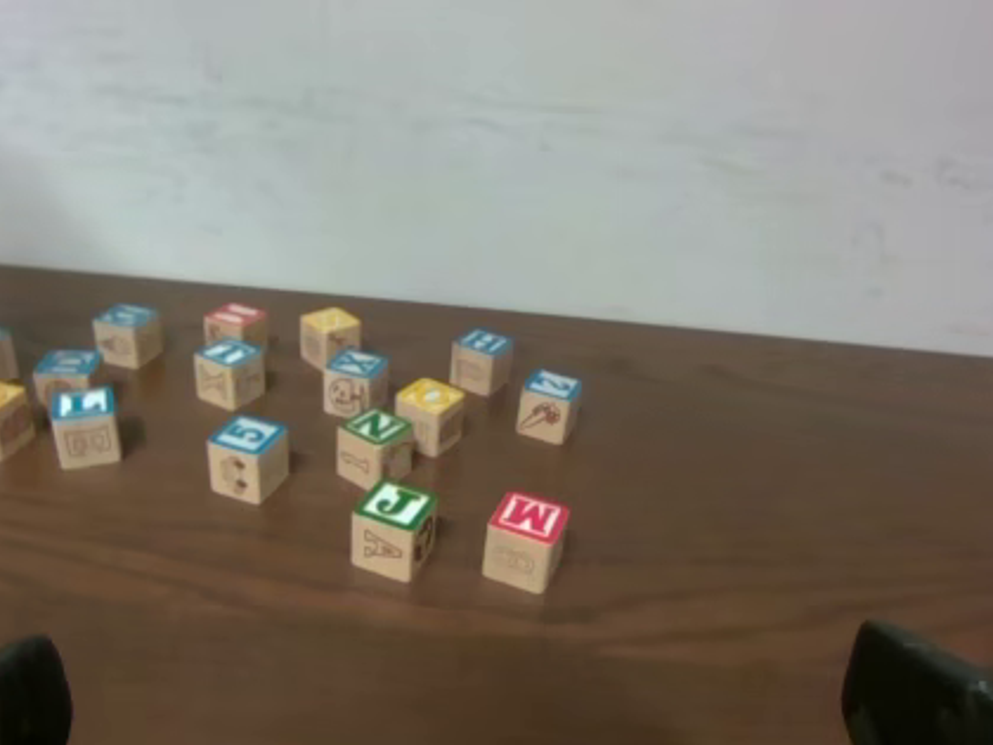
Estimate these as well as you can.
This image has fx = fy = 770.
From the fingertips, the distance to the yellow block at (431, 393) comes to 344 mm.
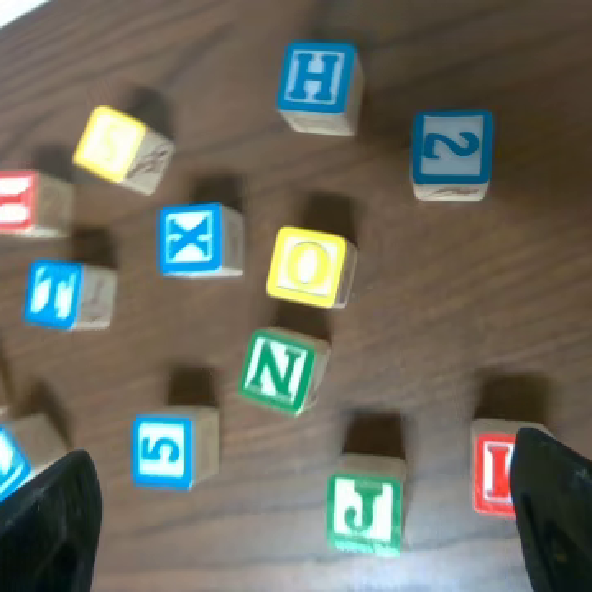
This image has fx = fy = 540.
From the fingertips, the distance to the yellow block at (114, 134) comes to 213 mm.
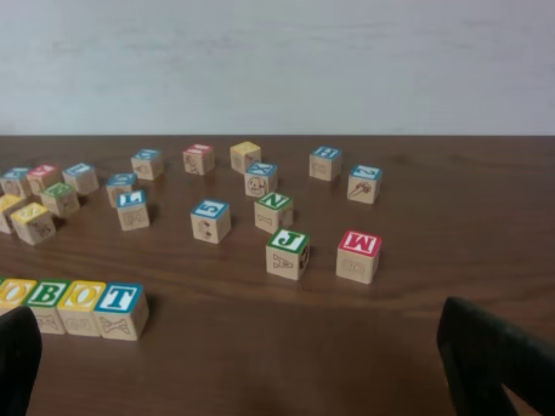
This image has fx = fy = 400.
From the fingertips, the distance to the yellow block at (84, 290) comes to 247 mm.
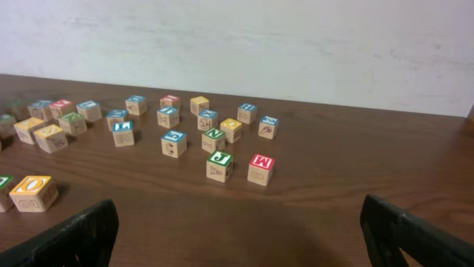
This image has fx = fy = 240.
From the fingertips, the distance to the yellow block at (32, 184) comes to 300 mm.
